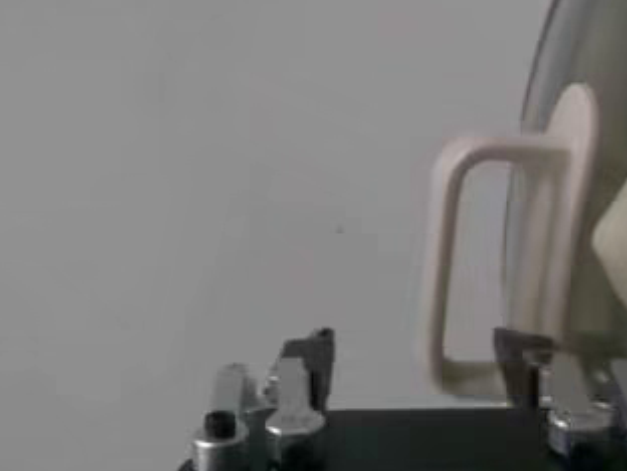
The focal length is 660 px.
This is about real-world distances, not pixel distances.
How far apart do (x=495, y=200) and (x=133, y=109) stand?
0.297 m

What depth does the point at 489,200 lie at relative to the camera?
53.0 cm

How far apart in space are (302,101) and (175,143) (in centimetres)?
10.5

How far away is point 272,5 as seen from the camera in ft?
1.644

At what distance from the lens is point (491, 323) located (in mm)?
555

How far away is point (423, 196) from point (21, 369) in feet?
1.199

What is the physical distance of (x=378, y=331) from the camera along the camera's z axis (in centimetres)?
56.4

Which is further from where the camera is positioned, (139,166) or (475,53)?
(139,166)

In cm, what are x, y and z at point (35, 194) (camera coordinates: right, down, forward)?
(-21.9, -3.4, 54.9)

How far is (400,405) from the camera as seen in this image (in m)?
0.580

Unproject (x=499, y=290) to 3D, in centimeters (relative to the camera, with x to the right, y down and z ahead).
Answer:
(15.7, 4.6, 54.7)

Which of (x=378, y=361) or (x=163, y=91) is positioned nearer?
(x=163, y=91)

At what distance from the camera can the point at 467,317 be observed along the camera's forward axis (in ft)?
1.822

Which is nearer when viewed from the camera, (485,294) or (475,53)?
(475,53)

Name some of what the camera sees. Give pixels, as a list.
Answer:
- handle [509, 246]

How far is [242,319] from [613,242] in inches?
14.00

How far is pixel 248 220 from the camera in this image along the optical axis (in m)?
0.546

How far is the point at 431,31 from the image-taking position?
1.636 ft
